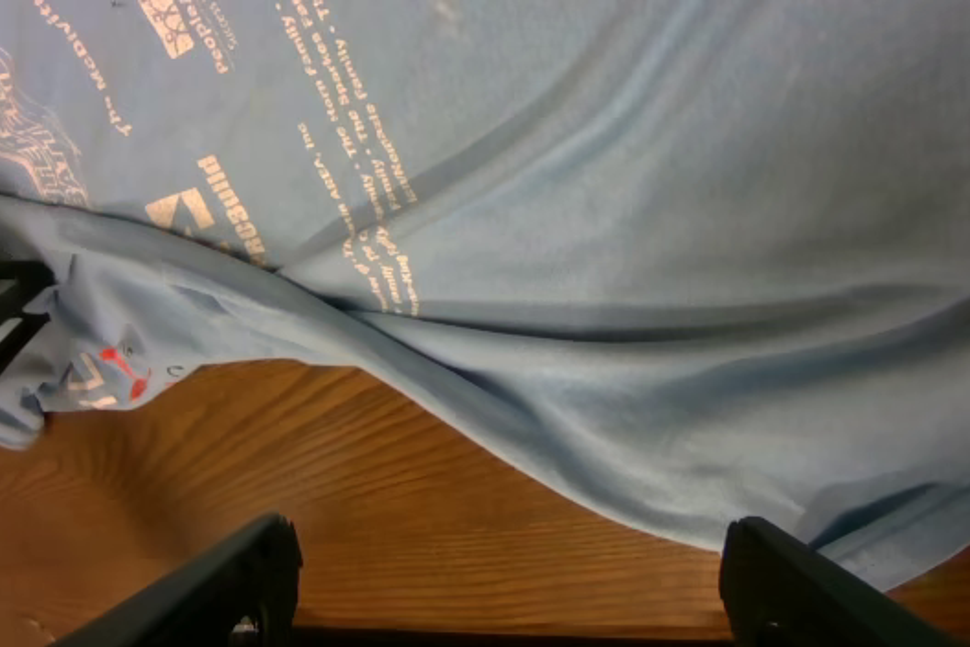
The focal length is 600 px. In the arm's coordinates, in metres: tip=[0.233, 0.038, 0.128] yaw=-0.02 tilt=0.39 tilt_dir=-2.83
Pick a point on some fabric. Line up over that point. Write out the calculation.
Fabric: pixel (691, 232)
Where the gripper would land: (660, 232)
Gap right in the picture ≈ 0.010 m
Gap up in the picture ≈ 0.002 m
Picture right, in the arm's axes = (cos(yaw), sin(yaw)) = (cos(-0.02), sin(-0.02)) = (1.000, -0.020)
Picture up, in the arm's axes = (-sin(yaw), cos(yaw)) = (0.020, 1.000)
Move = gap right × picture right + gap up × picture up = 0.010 × (1.000, -0.020) + 0.002 × (0.020, 1.000) = (0.010, 0.002) m
New position = tip + move = (0.233, 0.038) + (0.010, 0.002) = (0.243, 0.040) m
Distance to move = √(0.010² + 0.002²) = 0.010 m
Lined up before the move (within 0.02 m)? 0.010 < 0.02, so yes
